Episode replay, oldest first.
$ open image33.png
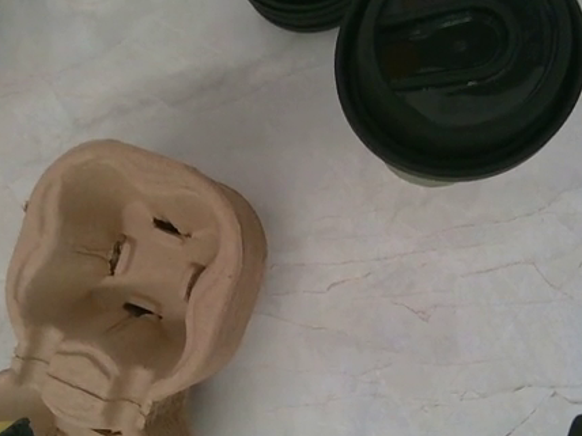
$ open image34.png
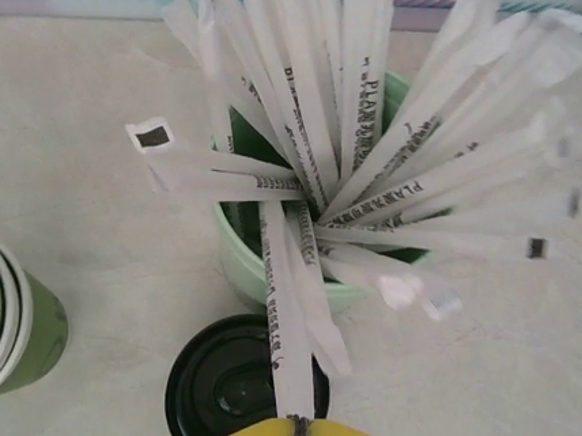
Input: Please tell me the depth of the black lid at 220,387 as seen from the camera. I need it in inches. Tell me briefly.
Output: It's roughly 11.7 in from the lens.
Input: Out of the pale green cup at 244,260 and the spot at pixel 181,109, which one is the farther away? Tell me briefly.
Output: The spot at pixel 181,109 is farther.
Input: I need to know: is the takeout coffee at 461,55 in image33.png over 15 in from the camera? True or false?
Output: False
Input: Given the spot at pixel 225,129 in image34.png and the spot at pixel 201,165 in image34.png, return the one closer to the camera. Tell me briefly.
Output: Closer: the spot at pixel 201,165 in image34.png
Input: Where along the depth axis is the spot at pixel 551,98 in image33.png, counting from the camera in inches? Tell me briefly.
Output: It's about 7.1 in away.
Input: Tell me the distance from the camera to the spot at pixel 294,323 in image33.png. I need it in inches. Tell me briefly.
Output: Somewhere near 12.0 in.
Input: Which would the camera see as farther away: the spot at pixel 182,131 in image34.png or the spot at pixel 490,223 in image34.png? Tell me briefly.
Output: The spot at pixel 182,131 in image34.png, by depth.
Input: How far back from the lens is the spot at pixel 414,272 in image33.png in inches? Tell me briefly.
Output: Roughly 11.7 in.
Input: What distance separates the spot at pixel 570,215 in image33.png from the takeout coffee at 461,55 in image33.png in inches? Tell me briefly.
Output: Somewhere around 5.8 in.
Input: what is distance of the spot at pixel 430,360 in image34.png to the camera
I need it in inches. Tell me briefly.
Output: 14.1 in, roughly.
